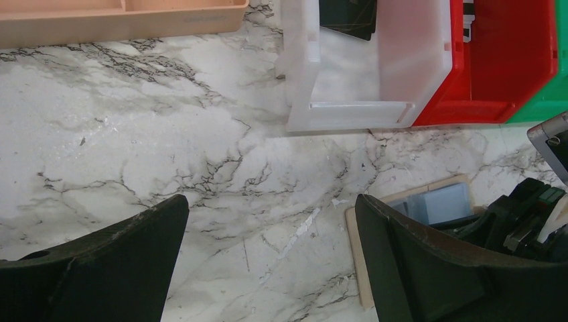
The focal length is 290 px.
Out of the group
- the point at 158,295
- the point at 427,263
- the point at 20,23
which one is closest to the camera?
the point at 427,263

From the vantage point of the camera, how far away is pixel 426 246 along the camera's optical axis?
0.08 metres

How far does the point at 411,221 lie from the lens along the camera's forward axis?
10.4cm

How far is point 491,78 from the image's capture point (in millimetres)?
304

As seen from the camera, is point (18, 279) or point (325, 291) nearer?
point (18, 279)

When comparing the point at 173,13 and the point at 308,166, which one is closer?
the point at 173,13

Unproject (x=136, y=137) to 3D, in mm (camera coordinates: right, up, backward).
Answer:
(-118, 21, -227)

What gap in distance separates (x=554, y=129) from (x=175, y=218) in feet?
0.69

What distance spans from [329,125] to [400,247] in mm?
161

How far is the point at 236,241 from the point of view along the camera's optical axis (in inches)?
9.93

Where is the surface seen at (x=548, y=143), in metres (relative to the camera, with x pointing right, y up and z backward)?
(0.152, 0.012, -0.167)

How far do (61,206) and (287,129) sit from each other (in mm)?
180

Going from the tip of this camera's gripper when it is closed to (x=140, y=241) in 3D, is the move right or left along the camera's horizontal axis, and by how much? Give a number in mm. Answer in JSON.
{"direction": "left", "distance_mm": 43}

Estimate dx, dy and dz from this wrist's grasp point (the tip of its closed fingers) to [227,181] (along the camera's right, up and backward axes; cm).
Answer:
(-4.4, 0.4, -10.0)

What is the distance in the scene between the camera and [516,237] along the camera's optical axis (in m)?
0.18

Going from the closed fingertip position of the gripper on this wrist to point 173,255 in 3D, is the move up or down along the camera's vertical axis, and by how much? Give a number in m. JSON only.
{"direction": "down", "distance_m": 0.022}

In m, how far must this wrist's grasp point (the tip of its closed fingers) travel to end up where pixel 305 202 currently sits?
0.13

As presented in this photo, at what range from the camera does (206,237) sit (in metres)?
0.24

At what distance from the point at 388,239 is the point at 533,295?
0.185 feet

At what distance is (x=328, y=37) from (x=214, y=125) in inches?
5.35

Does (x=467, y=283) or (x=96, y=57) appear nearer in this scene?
(x=467, y=283)

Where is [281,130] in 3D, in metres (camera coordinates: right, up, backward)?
(-0.005, 0.031, -0.262)

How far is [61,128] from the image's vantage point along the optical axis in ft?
0.69

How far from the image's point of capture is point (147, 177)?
0.23 m

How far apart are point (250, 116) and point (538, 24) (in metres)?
0.27

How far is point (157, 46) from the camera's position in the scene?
0.23 m

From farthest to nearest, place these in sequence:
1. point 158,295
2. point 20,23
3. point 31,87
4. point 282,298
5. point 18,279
1. point 282,298
2. point 31,87
3. point 20,23
4. point 158,295
5. point 18,279
